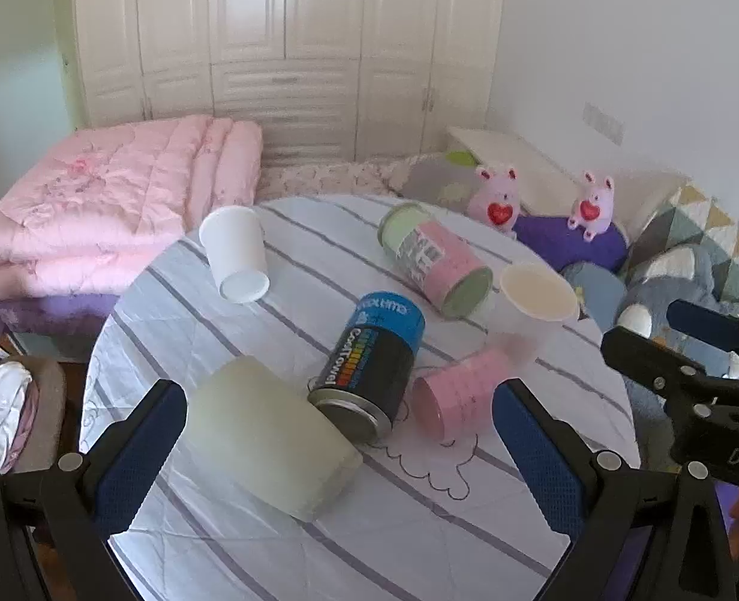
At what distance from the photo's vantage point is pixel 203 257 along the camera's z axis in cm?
40.5

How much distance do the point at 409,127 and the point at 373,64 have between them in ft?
1.388

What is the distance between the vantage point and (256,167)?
3.897ft

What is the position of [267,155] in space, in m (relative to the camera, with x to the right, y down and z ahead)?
(-0.560, -0.809, 1.896)

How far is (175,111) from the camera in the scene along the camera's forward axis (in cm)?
159.7

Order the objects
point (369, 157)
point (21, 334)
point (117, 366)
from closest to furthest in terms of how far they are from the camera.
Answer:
point (117, 366) < point (21, 334) < point (369, 157)

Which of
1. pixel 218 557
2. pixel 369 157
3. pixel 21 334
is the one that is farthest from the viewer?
pixel 369 157

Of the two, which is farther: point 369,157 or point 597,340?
point 369,157

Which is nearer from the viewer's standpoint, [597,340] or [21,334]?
[597,340]

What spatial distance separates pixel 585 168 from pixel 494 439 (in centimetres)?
141.0

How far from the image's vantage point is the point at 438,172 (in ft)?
4.275

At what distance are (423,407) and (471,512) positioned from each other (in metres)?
0.091

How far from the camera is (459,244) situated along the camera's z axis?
366 millimetres

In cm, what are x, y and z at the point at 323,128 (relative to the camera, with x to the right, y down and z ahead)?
(-24.0, -93.6, 185.8)

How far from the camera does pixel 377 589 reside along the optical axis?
0.186 m

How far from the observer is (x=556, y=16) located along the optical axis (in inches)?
44.59

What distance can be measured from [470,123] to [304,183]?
1154 millimetres

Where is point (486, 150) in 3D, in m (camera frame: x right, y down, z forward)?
(0.519, -0.636, 1.449)

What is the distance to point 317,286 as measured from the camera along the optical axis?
15.39 inches

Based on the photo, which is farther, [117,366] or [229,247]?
[229,247]

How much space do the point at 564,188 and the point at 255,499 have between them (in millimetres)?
1456

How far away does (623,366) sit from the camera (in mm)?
129

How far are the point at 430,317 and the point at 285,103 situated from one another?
1.773 meters
